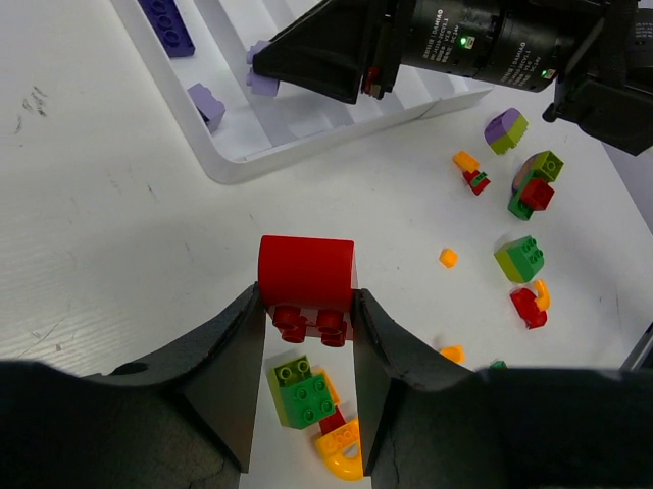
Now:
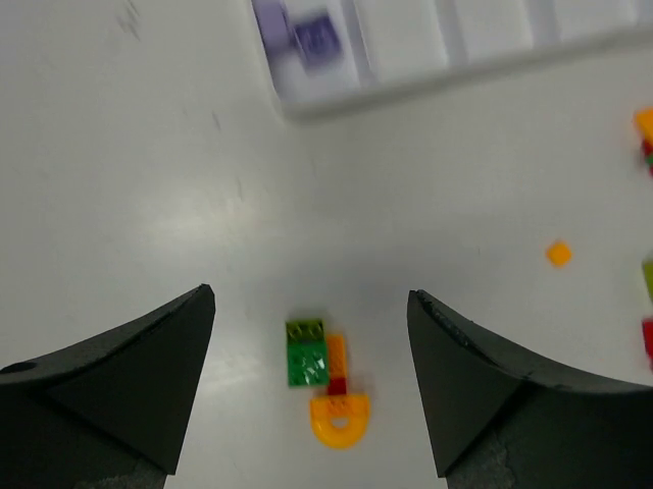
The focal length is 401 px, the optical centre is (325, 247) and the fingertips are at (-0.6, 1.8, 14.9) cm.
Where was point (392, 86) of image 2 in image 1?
[303, 144]
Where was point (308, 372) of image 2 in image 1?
[305, 412]
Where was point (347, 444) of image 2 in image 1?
[361, 472]
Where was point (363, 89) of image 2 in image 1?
[280, 148]
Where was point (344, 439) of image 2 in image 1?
[359, 467]
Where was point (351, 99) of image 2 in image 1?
[271, 159]
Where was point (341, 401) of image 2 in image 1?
[344, 429]
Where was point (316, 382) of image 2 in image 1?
[315, 420]
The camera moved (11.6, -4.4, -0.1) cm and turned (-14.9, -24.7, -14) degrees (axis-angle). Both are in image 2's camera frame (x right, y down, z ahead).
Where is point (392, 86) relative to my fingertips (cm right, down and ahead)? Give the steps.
Match in image 1: (303, 144)
Lens distortion: small
Without the rotation = (303, 144) rotated by (14.9, 24.7, 14) degrees = (539, 26)
Disparity in x = 539 - 392 = 147 px
Pixels from centre = 539 - 325 = 214 px
Depth = (focal length * move right - pixels from centre * move ahead) / disparity = (401 * 11.6 - 214 * (-0.1)) / 147 = (4651.6 - (-21.4)) / 147 = 4673 / 147 = 31.8 cm
Right of the camera ~ 5.4 cm
Down from the camera ~ -12.9 cm
Offset = (right, down, depth) - fingertips = (5.4, -12.9, 31.8) - (-0.6, 1.8, 14.9) = (6.0, -14.7, 16.9) cm
Between the fingers? no
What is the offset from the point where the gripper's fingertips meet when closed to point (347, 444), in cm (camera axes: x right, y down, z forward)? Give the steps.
Match in image 1: (361, 472)
Lens distortion: small
Without the rotation = (361, 472) rotated by (14.9, 24.7, 14) degrees = (492, 389)
Disparity in x = 492 - 347 = 145 px
Pixels from centre = 492 - 325 = 167 px
Depth = (focal length * move right - pixels from centre * move ahead) / disparity = (401 * 11.6 - 167 * (-0.1)) / 145 = (4651.6 - (-16.7)) / 145 = 4668.3 / 145 = 32.2 cm
Right of the camera ~ 1.8 cm
Down from the camera ~ 16.1 cm
Offset = (right, down, depth) - fingertips = (1.8, 16.1, 32.2) - (-0.6, 1.8, 14.9) = (2.4, 14.3, 17.3) cm
Between the fingers? no
